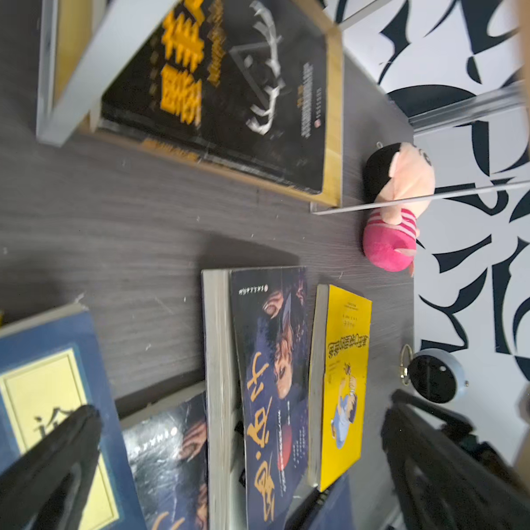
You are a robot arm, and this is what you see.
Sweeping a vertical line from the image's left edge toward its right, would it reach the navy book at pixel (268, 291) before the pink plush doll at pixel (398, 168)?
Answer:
yes
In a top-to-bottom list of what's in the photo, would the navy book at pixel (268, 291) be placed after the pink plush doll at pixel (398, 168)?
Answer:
yes
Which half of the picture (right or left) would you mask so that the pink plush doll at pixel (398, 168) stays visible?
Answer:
left
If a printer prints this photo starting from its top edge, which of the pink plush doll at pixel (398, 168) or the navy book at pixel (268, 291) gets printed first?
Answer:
the pink plush doll
